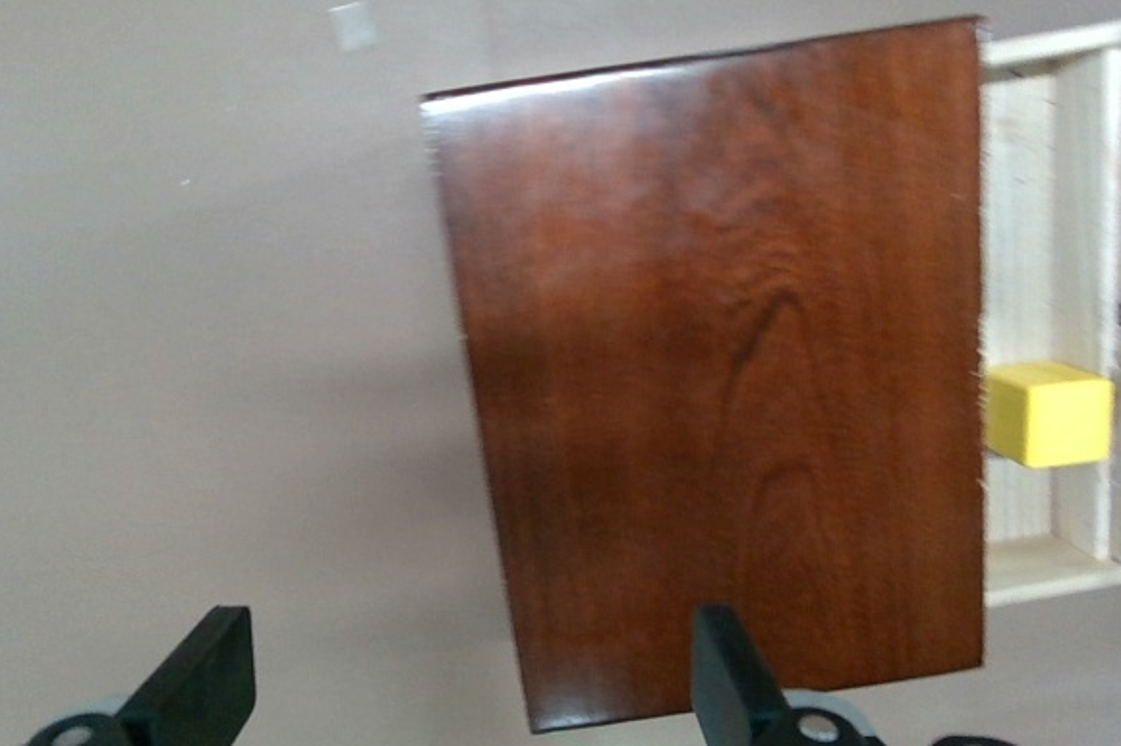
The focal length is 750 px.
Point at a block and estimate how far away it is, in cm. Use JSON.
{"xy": [1048, 408], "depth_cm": 42.5}
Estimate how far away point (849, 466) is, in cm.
38.2
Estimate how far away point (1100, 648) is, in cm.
65.2
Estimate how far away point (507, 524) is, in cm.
38.4
